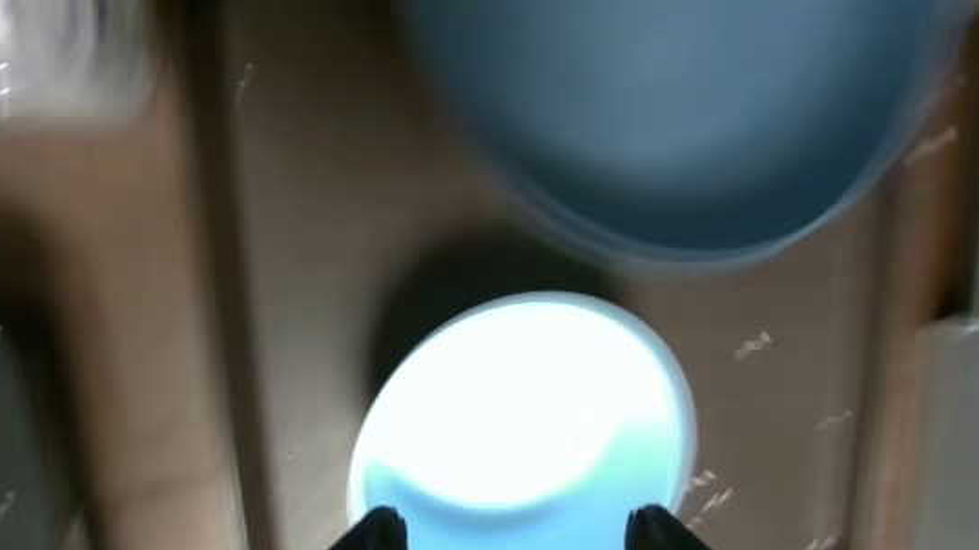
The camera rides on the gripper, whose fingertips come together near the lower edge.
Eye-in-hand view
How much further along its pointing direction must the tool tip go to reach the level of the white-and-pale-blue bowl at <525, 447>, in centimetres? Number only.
13.5
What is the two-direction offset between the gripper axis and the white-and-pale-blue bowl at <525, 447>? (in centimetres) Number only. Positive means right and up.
[0.7, -8.5]
